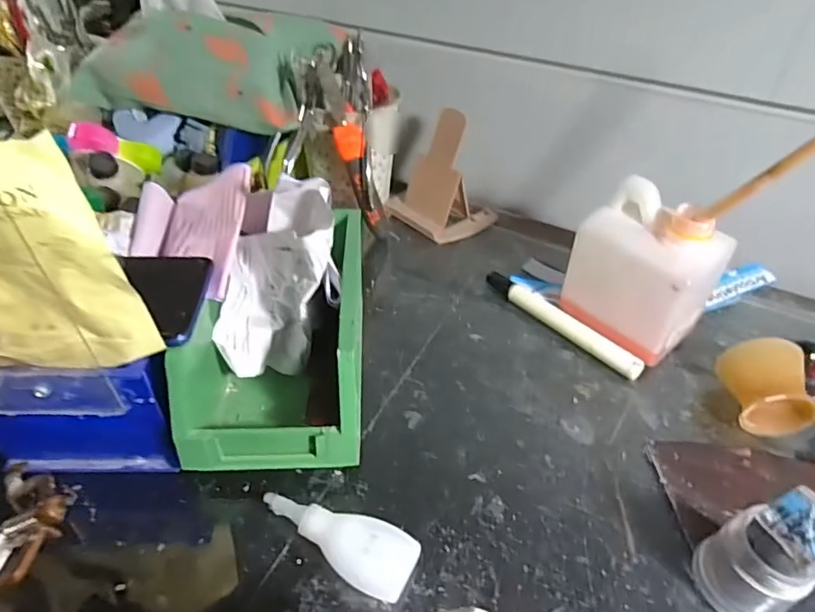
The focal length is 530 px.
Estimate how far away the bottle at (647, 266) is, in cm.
39.7
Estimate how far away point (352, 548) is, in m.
0.27
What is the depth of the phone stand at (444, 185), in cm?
52.2
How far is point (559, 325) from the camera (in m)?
0.41
